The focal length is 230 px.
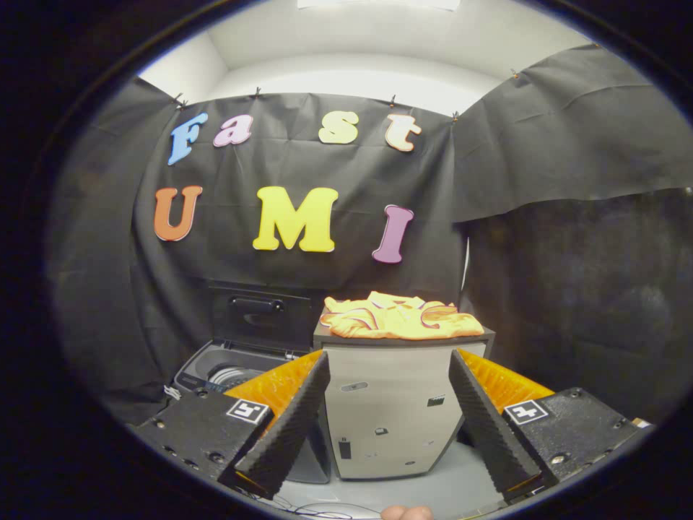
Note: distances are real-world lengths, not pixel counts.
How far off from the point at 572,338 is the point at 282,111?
1.590 m

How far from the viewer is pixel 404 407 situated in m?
0.426

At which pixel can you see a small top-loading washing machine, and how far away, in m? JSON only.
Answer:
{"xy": [232, 371], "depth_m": 0.644}

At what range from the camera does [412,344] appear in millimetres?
398

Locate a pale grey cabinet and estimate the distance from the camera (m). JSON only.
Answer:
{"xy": [389, 410], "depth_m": 0.427}

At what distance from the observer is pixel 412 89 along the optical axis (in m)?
0.984

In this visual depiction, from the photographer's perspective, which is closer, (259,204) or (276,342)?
(276,342)

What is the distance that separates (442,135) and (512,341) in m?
1.204

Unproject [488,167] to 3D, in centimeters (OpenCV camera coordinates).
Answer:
(52.6, -42.1, 70.9)

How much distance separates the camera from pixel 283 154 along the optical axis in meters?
0.942

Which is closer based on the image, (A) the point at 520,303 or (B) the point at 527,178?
(B) the point at 527,178

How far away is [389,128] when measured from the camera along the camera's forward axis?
1.002 meters

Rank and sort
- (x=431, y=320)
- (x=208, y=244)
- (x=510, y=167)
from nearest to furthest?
(x=431, y=320) < (x=510, y=167) < (x=208, y=244)

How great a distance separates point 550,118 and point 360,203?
2.812ft

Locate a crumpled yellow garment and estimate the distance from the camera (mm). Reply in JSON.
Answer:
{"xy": [398, 318], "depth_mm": 511}

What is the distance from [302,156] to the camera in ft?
3.120

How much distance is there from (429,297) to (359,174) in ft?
2.357

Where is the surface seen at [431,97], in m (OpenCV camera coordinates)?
(0.442, -1.158, 1.014)

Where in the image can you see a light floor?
(446, 483)

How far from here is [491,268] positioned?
31.10 inches

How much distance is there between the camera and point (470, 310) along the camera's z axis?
36.07 inches
